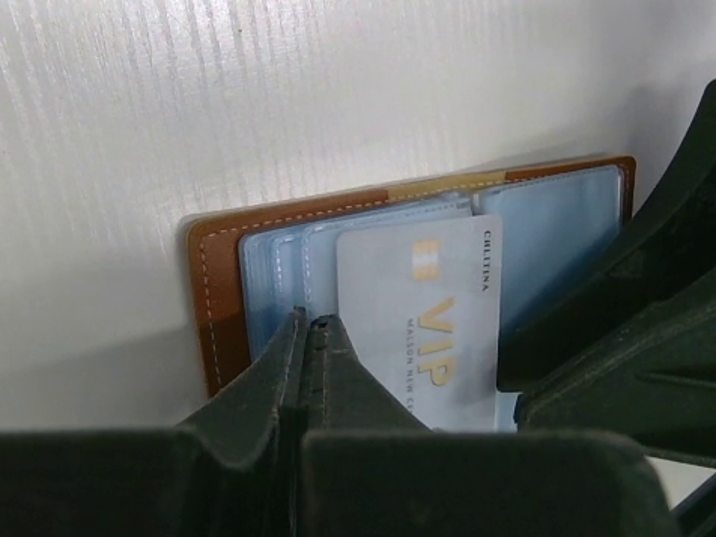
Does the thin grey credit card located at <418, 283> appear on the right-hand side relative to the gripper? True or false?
true
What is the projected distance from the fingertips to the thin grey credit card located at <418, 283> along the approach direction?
about 1.8 centimetres
